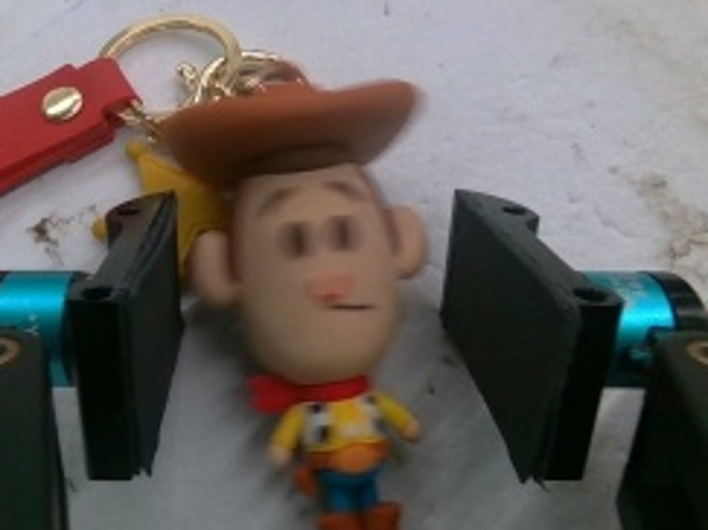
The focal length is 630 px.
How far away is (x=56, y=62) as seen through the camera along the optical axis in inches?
4.85

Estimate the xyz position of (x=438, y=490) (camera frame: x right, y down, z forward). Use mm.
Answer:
(13, 35, 102)

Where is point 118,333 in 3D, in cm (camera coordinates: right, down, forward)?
(-2.6, 0.8, 6.8)

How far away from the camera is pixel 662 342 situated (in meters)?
0.074

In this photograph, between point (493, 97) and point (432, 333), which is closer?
point (432, 333)

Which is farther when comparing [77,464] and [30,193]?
[30,193]

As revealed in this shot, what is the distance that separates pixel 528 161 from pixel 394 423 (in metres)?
0.061

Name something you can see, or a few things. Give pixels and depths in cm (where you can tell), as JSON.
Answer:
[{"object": "gold ring", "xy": [170, 33]}, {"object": "small cowboy figure keychain", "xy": [319, 313], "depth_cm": 9.0}]

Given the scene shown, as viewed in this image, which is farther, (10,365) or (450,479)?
(450,479)

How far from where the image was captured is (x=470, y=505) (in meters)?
0.102

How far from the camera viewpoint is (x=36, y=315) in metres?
0.071

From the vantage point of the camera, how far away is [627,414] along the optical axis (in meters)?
0.097

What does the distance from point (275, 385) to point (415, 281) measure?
0.112 ft

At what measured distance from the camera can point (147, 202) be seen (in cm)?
9.1

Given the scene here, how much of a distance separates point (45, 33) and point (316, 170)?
76 millimetres

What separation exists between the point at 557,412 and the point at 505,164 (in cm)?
6.2

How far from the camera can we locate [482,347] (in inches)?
3.52

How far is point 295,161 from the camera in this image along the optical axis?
0.311 feet
